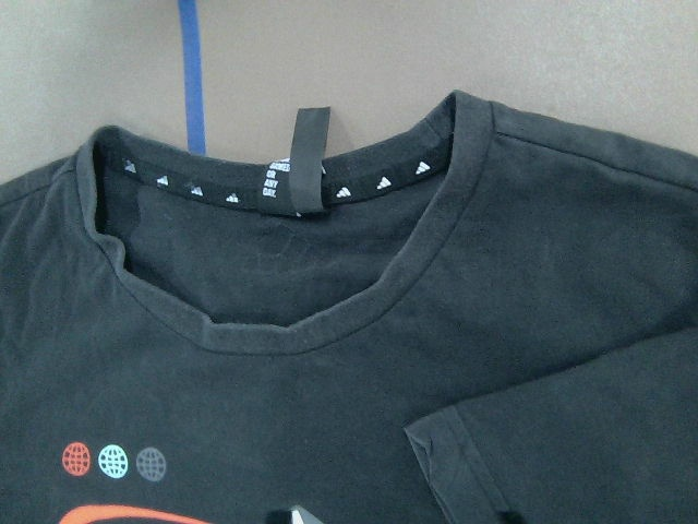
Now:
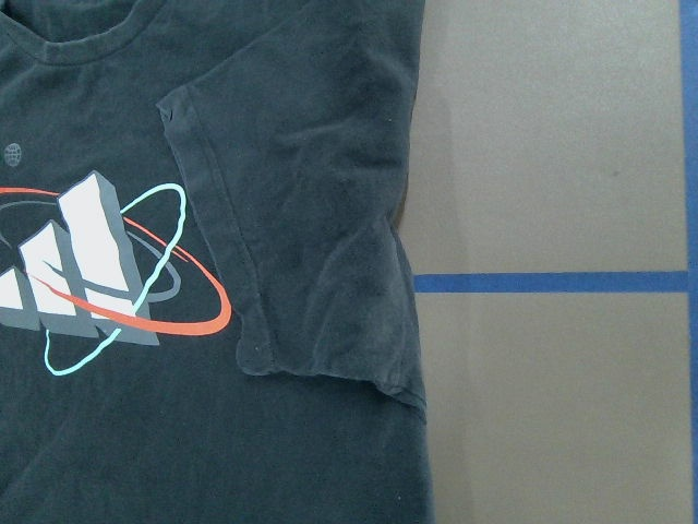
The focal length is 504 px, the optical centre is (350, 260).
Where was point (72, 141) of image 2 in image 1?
[256, 461]
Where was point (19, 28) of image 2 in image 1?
[155, 291]
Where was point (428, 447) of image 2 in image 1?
out of view
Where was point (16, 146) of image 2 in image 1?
[157, 454]
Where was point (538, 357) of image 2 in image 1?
out of view
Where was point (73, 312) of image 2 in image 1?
out of view
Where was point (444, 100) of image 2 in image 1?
out of view
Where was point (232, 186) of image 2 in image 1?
out of view
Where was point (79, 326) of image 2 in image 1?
out of view
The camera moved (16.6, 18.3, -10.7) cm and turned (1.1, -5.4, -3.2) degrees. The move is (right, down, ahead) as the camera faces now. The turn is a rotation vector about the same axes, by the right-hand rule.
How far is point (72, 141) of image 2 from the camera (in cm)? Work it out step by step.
Match in image 1: (256, 461)
Lens distortion: small
With the camera's turn undone = (256, 461) rotated by (-1.1, 5.4, 3.2) degrees = (293, 465)
Shift in y = 465 - 141 = 324 px
Pixels from centre = 465 - 260 = 205 px
Depth = (focal length * move down - pixels from centre * move ahead) / shift = (504 * 18.3 - 205 * (-10.7)) / 324 = (9223.2 - (-2193.5)) / 324 = 11416.7 / 324 = 35.2 cm
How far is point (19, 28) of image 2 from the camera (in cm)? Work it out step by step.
Match in image 1: (155, 291)
Lens distortion: small
With the camera's turn undone = (155, 291) rotated by (-1.1, 5.4, 3.2) degrees = (206, 290)
Shift in y = 290 - 28 = 262 px
Pixels from centre = 290 - 260 = 30 px
Depth = (focal length * move down - pixels from centre * move ahead) / shift = (504 * 18.3 - 30 * (-10.7)) / 262 = (9223.2 - (-321)) / 262 = 9544.2 / 262 = 36.4 cm
